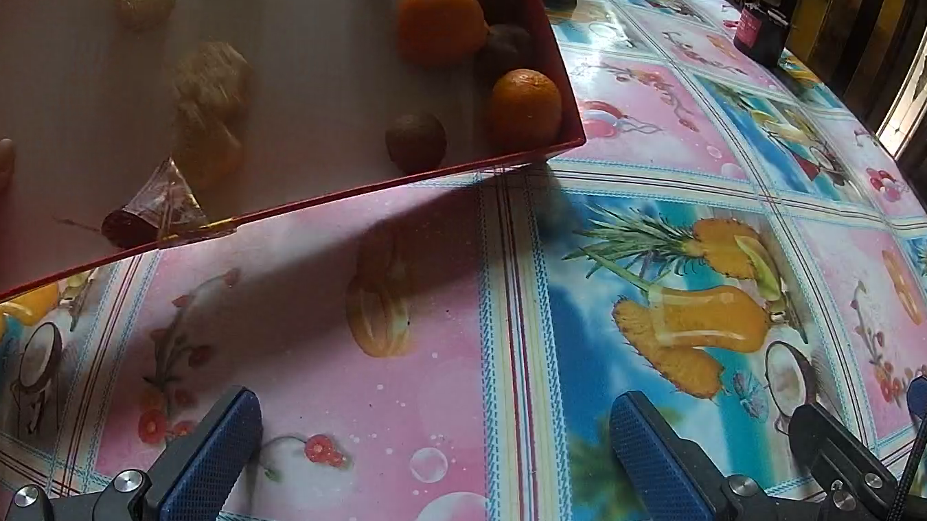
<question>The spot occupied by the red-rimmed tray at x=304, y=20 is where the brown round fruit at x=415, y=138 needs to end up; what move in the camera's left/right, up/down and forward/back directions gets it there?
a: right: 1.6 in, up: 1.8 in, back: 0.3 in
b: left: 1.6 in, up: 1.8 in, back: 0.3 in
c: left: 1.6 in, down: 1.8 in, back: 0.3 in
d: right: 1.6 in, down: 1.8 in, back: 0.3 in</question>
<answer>b: left: 1.6 in, up: 1.8 in, back: 0.3 in</answer>
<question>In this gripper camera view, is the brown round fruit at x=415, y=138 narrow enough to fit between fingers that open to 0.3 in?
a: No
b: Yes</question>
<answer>a: No</answer>
